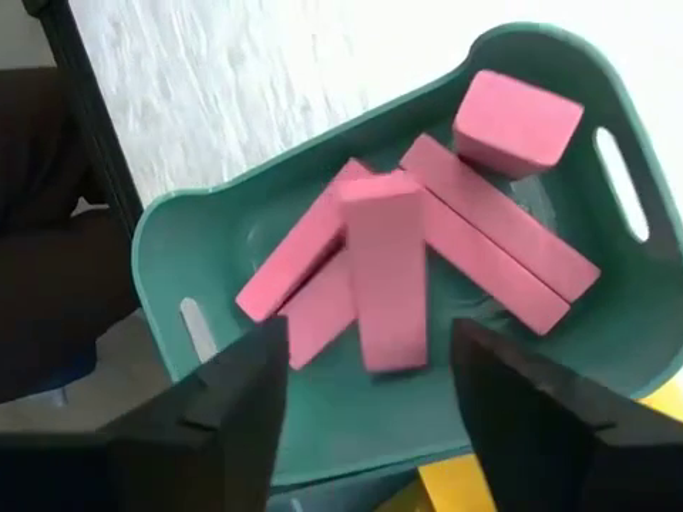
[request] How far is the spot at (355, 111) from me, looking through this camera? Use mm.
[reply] 192
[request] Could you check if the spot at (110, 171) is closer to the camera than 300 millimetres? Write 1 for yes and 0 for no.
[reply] 1
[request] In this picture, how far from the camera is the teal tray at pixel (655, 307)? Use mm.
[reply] 124
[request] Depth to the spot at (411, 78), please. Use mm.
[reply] 184
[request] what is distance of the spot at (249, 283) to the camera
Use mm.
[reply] 181
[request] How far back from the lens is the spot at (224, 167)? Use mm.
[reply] 213
